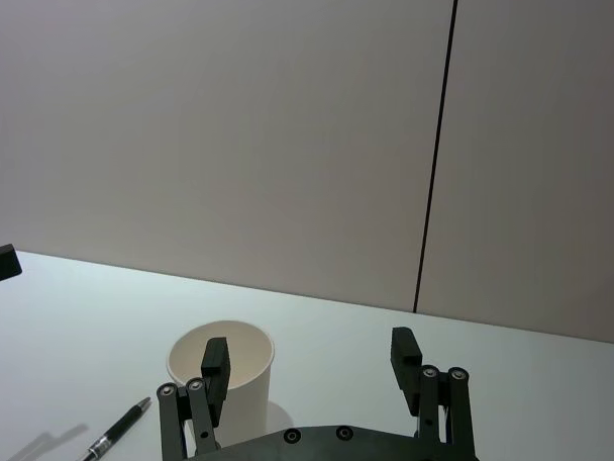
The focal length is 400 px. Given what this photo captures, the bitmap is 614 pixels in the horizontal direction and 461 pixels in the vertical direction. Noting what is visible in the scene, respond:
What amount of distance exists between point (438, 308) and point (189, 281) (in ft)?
1.254

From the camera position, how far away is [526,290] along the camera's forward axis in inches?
20.27

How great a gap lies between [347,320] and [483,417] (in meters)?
0.199

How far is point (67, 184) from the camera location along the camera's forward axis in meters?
0.639

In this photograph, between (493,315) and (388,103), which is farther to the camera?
(493,315)

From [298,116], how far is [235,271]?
0.862ft

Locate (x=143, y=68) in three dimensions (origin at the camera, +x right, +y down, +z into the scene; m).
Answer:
(-0.218, -0.217, 0.524)

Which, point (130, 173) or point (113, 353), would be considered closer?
point (113, 353)

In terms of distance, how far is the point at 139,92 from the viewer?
21.30 inches

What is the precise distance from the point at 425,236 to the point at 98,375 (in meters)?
0.437

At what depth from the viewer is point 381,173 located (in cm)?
50.3

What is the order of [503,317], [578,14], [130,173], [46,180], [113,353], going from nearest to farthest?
[578,14], [113,353], [503,317], [130,173], [46,180]

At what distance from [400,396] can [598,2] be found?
43.7 centimetres

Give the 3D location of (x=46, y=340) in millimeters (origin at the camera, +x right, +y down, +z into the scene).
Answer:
(-342, 144, 514)

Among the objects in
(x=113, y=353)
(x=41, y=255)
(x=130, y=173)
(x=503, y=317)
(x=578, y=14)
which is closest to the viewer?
(x=578, y=14)

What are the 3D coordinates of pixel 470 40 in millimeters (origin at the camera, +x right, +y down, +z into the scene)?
(173, -201, 419)

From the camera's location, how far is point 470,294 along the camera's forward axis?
54.0 cm

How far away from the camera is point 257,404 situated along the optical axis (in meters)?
0.330

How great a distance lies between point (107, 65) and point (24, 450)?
46.6cm

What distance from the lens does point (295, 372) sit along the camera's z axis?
468 mm

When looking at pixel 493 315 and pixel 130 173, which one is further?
pixel 130 173

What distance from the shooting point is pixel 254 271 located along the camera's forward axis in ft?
2.025

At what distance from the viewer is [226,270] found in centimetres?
63.0
